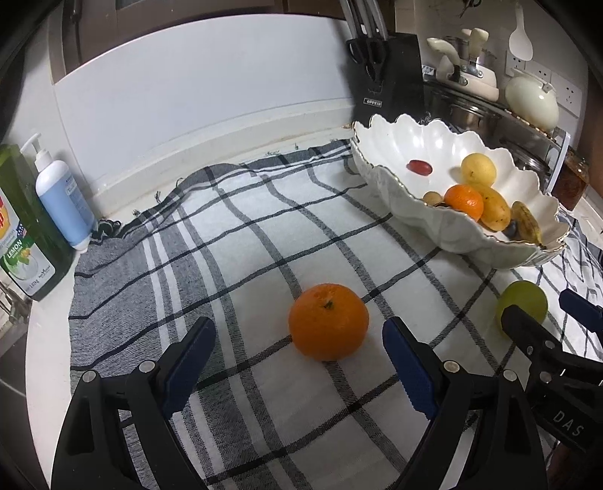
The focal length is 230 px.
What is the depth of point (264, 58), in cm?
27.5
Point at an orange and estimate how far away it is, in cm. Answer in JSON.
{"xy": [327, 319], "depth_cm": 12.0}
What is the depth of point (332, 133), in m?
0.406
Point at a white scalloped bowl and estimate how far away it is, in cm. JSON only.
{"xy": [384, 147], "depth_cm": 27.0}
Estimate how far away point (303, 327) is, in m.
0.123
